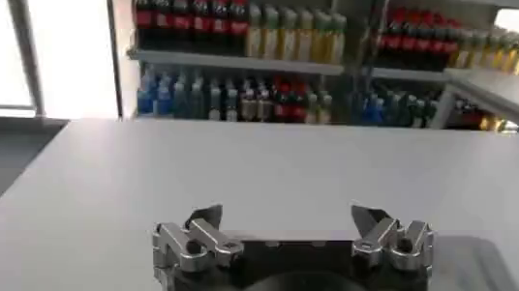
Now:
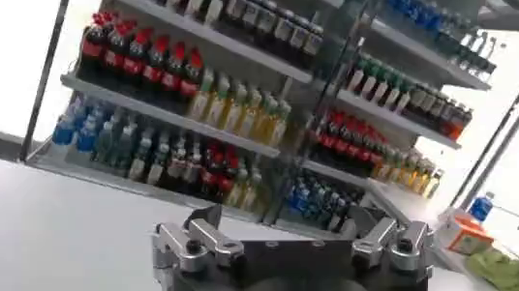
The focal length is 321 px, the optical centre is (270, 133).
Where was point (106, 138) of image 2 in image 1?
[180, 98]
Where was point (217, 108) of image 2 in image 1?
[271, 41]
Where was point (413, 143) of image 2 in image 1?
[493, 18]
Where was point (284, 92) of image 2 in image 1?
[334, 4]
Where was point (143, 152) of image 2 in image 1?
[216, 102]
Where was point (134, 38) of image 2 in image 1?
out of view
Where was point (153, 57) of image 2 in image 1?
[198, 8]
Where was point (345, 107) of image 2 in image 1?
[404, 1]
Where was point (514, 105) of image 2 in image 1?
out of view
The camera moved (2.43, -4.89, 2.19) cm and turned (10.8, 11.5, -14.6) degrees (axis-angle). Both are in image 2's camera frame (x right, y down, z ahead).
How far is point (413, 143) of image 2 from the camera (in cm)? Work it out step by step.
In image 1: (493, 18)
Lens distortion: small
Without the rotation = (493, 18) rotated by (-10.8, -11.5, 14.6) degrees = (415, 134)
Parallax in y = 134 - 143 = -9 px, too small to triangulate
Depth ≈ 205.1 cm
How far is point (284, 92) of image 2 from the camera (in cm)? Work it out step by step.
In image 1: (334, 4)
Lens distortion: small
Without the rotation = (334, 4) rotated by (-10.8, -11.5, 14.6) degrees = (288, 83)
Parallax in y = 83 - 92 = -9 px, too small to triangulate
Depth ≈ 171.2 cm
